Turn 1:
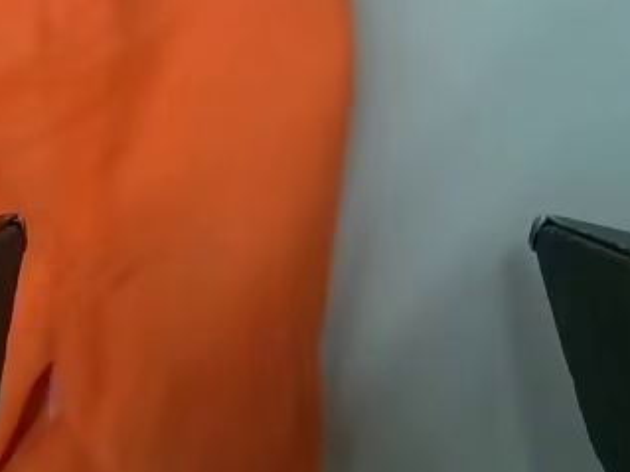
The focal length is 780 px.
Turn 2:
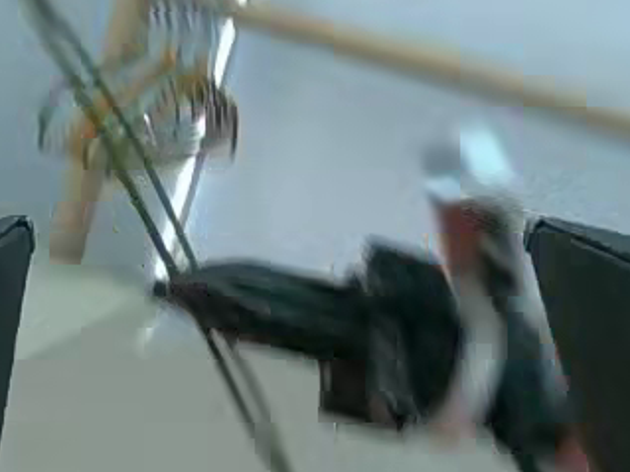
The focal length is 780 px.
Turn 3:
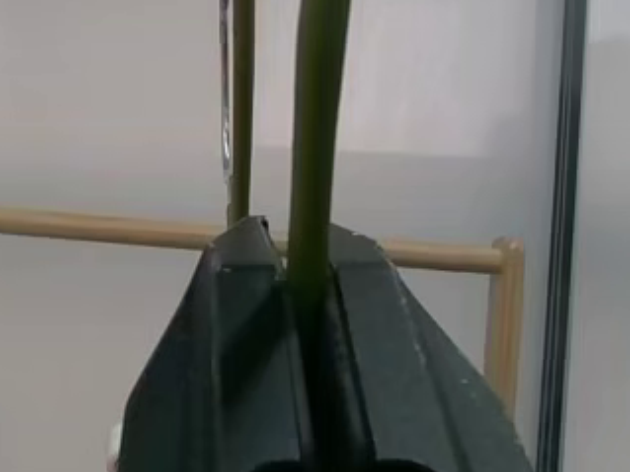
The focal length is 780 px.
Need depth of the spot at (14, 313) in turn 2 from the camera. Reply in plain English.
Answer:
It's 3.7 inches away.
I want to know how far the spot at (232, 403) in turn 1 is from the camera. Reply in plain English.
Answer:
Its depth is about 4.2 inches.
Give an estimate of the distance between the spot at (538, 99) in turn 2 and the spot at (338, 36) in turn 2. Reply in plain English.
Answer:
Estimated: 8.8 inches.
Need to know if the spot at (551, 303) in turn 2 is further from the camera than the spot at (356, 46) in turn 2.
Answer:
no
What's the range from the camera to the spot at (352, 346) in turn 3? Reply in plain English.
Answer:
Its depth is about 2.7 inches.
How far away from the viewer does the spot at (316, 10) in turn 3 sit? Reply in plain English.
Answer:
It's 2.6 inches away.
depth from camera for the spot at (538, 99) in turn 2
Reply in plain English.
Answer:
33.3 inches, roughly.
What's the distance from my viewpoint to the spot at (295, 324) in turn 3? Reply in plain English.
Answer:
2.8 inches or so.
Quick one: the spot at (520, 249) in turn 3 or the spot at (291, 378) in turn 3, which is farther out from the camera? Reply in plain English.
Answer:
The spot at (520, 249) in turn 3 sits farther back.
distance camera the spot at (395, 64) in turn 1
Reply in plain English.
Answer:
4.9 inches.
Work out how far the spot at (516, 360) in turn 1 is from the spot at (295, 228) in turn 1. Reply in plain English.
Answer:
It comes to 1.4 inches.
